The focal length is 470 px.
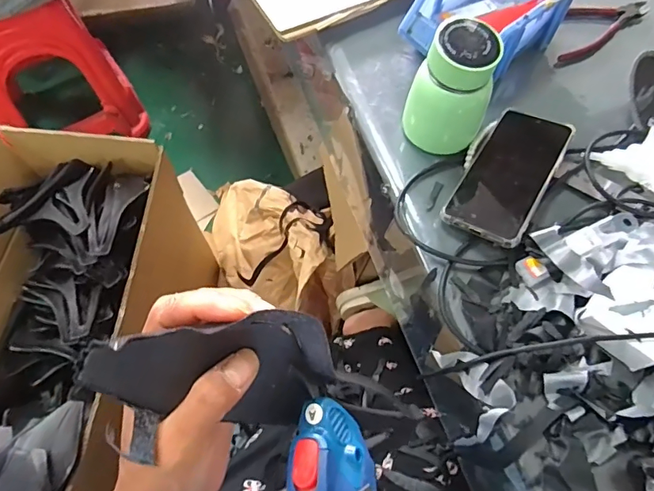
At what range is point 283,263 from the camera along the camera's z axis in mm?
1134

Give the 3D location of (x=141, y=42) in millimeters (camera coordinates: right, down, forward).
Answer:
(-695, -760, 1740)

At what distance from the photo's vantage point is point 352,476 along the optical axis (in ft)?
0.758

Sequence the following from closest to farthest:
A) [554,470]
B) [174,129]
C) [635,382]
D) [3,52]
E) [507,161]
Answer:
[554,470] → [635,382] → [507,161] → [3,52] → [174,129]

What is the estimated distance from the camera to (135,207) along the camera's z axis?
80.4 cm

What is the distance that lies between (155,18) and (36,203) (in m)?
1.203

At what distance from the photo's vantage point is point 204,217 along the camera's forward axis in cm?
139.5

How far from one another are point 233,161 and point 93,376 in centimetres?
135.4

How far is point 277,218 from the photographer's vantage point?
107.1cm

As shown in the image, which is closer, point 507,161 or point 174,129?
point 507,161

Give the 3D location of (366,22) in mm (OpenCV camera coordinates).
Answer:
(50, -282, 588)

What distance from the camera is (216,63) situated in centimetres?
175.5

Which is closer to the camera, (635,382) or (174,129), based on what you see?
(635,382)

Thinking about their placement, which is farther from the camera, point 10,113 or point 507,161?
point 10,113

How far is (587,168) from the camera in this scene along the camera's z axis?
487 millimetres

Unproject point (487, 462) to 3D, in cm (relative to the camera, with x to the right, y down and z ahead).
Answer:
(16.9, 22.8, 49.1)

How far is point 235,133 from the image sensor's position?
156.6 cm

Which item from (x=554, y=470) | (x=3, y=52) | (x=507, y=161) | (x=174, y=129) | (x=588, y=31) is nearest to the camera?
(x=554, y=470)

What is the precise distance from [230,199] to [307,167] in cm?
22.9

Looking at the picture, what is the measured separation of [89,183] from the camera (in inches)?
32.14

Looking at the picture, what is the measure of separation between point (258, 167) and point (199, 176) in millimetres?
187

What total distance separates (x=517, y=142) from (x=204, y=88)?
1.448m

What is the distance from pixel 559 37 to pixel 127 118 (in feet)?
4.261
